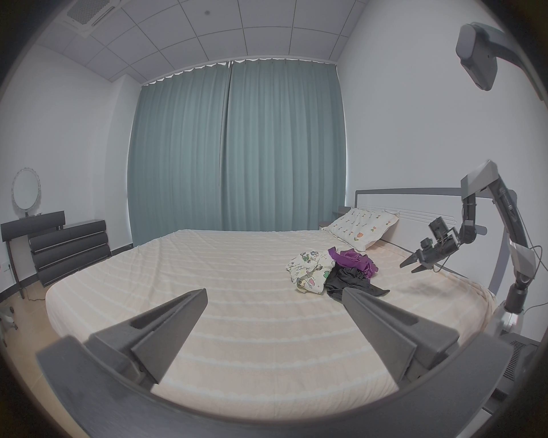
(1) What's the depth of point (255, 352) in this frame, in m? Format: JSON
Solution: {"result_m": 0.28}
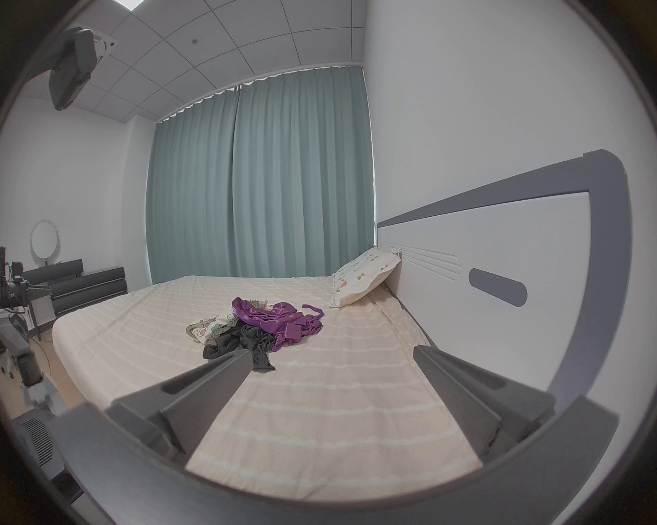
(2) What's the depth of point (292, 311) in this frame, in m? Format: JSON
Solution: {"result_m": 0.67}
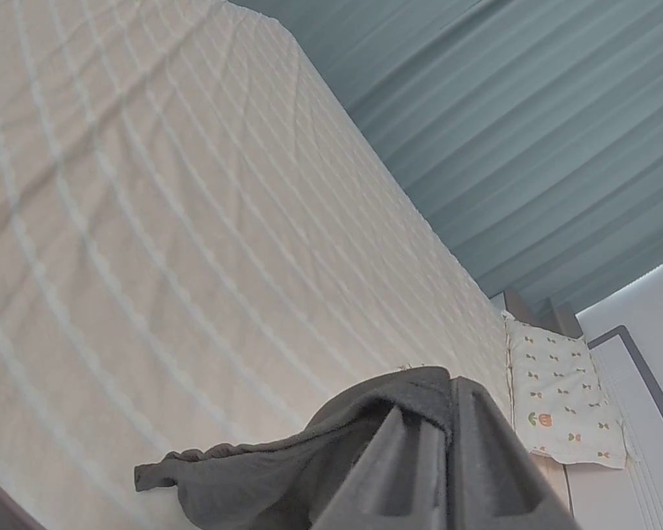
(3) What's the depth of point (645, 429) in this frame, in m? Format: JSON
Solution: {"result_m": 0.77}
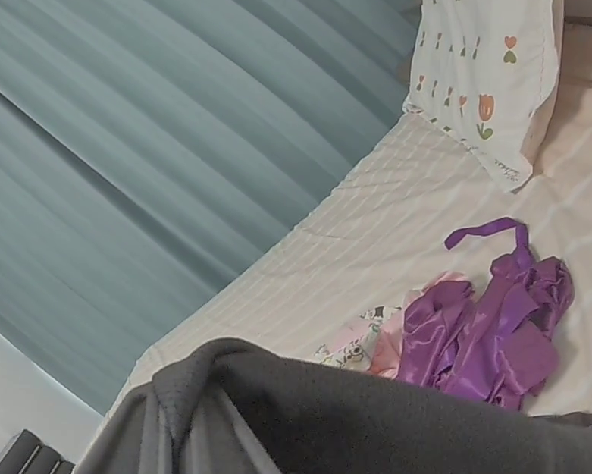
(4) What's the depth of point (452, 260) in this frame, in m? Format: JSON
Solution: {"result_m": 0.66}
